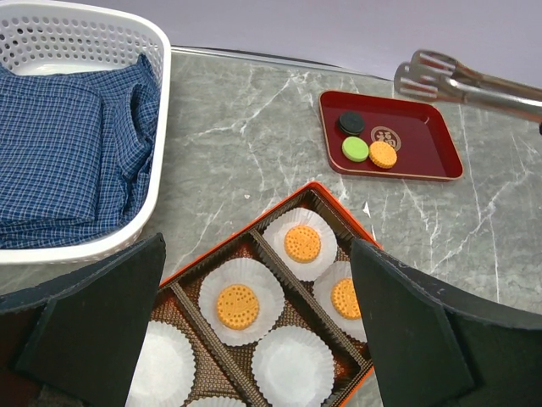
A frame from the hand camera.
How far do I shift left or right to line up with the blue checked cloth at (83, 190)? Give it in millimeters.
left 199 mm
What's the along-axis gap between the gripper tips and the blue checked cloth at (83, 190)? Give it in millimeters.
about 157 mm
